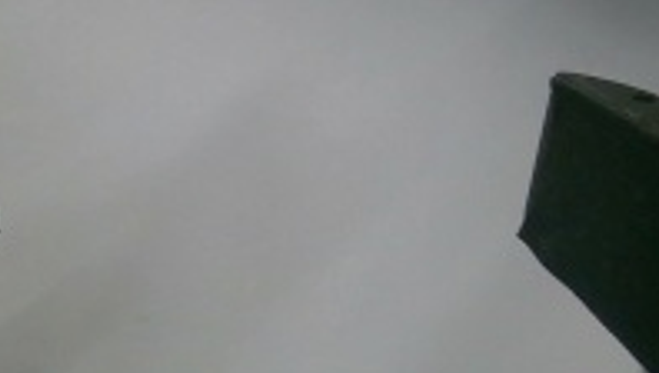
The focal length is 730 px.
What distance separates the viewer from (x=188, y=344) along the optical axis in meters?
0.14

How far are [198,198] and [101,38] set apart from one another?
0.05 meters

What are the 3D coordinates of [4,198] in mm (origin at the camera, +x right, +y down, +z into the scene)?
(-67, 2, 141)

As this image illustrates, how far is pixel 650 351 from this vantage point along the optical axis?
0.279 feet

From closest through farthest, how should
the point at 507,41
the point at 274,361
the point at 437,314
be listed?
the point at 274,361 → the point at 437,314 → the point at 507,41

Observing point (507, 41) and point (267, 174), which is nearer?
point (267, 174)

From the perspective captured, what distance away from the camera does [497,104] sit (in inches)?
8.27

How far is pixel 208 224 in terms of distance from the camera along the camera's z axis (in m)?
0.16

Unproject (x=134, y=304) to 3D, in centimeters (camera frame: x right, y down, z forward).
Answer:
(-4.0, 2.4, 14.4)

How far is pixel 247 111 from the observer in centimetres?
17.5

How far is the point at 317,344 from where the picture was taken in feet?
0.52

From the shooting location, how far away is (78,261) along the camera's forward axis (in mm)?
143

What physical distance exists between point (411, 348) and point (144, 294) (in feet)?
0.20

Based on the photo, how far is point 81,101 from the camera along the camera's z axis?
15.7 centimetres

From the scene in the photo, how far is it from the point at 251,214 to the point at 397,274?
3.7cm

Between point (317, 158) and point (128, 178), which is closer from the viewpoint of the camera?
point (128, 178)

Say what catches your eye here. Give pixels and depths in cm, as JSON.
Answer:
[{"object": "table", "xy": [261, 31], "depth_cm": 18.7}]

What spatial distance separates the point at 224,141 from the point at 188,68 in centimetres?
2.1
